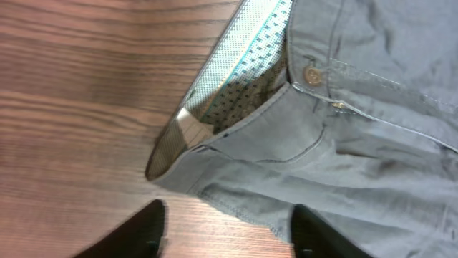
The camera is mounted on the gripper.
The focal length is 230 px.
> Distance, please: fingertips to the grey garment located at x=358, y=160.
about 139 mm
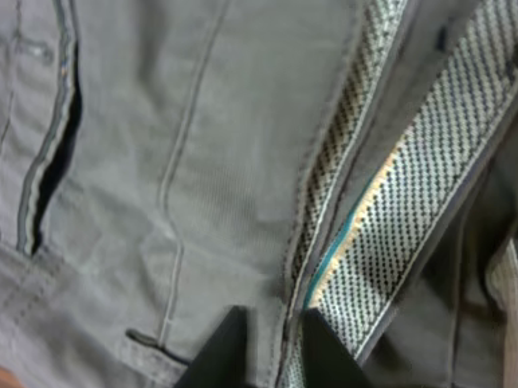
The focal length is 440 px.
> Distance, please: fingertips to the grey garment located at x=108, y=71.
about 119 mm
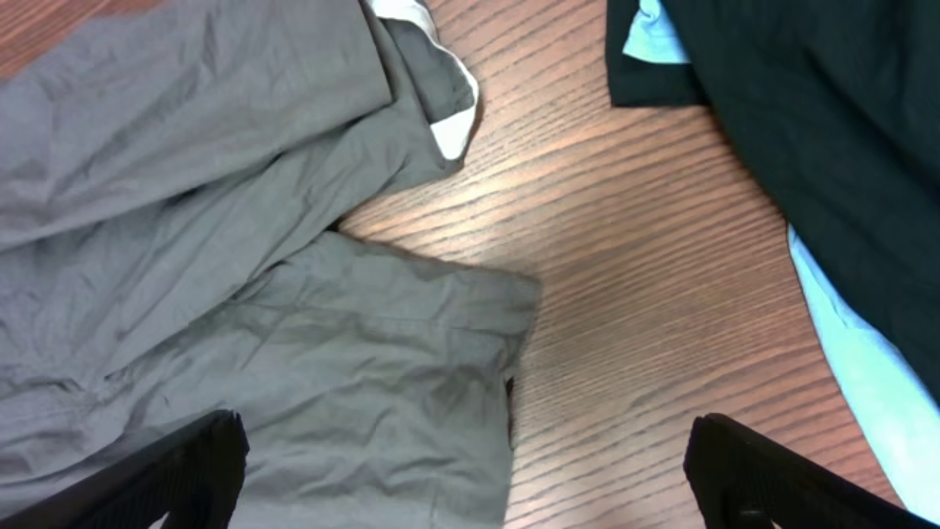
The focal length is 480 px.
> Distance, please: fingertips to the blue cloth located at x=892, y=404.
about 301 mm
